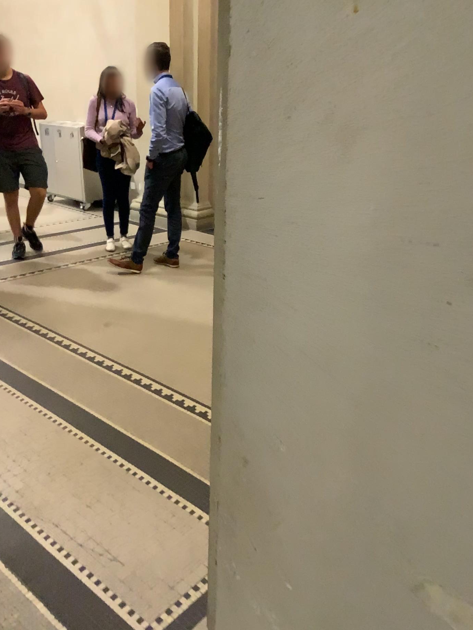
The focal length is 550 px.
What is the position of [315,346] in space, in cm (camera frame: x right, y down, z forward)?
(9, 4, 62)

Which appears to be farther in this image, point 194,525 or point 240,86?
point 194,525

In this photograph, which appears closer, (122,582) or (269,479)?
(269,479)

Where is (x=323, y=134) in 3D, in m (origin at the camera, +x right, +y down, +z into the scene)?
(0.09, -0.18, 0.55)

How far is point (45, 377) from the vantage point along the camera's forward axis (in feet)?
9.66

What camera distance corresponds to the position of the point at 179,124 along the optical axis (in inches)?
169

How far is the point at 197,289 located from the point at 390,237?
3.78 m

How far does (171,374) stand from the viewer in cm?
297

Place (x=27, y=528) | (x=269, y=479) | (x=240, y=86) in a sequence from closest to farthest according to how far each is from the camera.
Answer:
(x=240, y=86)
(x=269, y=479)
(x=27, y=528)

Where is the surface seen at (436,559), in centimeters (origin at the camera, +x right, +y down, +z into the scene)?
(21, 26, 59)

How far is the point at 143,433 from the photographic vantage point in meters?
2.47

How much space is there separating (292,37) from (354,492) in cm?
50

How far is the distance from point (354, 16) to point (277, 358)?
0.37 m

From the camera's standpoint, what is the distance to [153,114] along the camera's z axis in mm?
4305

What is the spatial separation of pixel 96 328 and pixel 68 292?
0.77m

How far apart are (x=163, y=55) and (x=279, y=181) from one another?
406 cm

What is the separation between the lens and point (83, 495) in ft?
6.85

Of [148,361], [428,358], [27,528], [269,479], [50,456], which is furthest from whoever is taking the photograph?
[148,361]

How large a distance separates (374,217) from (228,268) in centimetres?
24

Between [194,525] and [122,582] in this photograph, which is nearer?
[122,582]

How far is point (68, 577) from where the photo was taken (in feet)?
5.68

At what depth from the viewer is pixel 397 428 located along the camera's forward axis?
58 cm

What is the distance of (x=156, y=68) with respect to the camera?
421 cm
